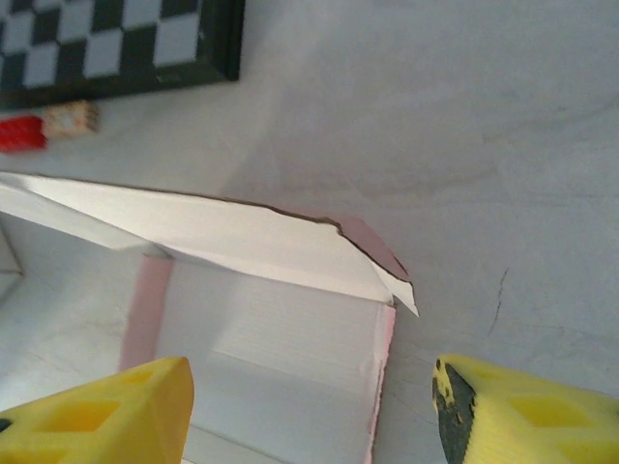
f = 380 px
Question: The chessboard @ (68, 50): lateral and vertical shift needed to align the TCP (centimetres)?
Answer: 22.6 to the left; 7.0 up

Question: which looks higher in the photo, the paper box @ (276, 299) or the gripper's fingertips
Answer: the paper box @ (276, 299)

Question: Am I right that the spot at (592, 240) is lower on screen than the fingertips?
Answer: no

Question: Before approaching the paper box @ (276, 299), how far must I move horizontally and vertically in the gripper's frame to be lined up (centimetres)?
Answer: 2.5 to the left; 10.4 down

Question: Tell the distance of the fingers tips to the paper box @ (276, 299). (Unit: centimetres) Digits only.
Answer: 20.6

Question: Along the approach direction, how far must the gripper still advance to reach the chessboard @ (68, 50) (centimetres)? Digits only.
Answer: 32.4

